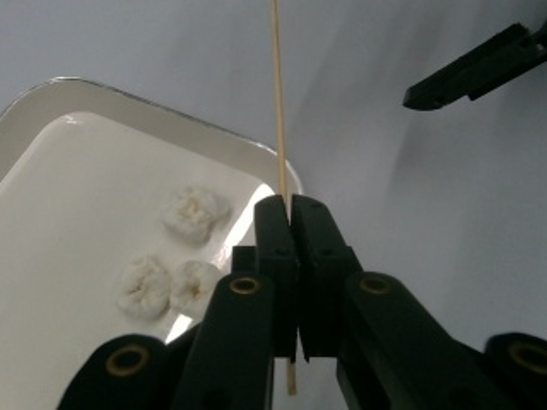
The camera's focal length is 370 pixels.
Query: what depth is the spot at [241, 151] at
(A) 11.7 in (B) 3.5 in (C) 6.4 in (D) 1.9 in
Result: C
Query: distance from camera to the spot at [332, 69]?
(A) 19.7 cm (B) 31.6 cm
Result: A
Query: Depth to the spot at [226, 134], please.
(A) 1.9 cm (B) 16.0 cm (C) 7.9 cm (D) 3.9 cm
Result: B
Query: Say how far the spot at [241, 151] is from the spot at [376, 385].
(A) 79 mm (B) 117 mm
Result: B
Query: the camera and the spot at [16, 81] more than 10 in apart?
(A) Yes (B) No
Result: B
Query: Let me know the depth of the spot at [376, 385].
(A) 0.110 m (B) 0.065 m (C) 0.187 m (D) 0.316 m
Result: B
